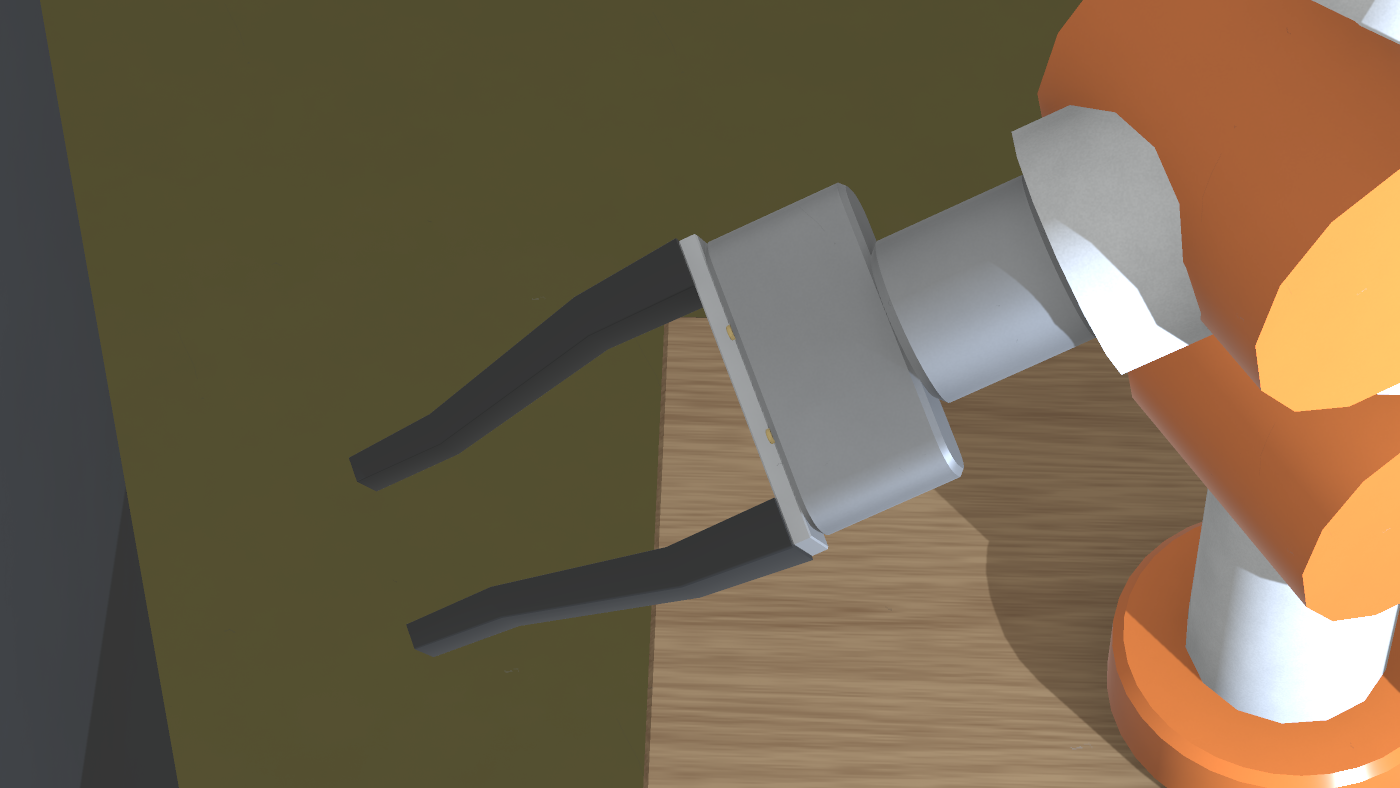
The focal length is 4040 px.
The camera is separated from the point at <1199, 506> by 1.6 metres.
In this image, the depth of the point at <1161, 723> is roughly 1.5 metres.
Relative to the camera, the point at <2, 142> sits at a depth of 1.5 metres.
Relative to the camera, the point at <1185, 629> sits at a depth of 1.6 metres.
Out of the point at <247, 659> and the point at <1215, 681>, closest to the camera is the point at <1215, 681>.
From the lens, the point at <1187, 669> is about 1.5 metres away.
